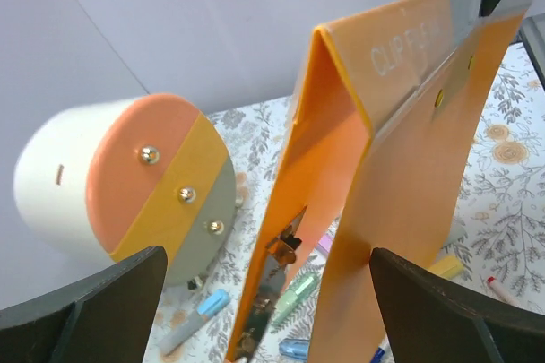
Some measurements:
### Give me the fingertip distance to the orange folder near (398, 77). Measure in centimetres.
8 cm.

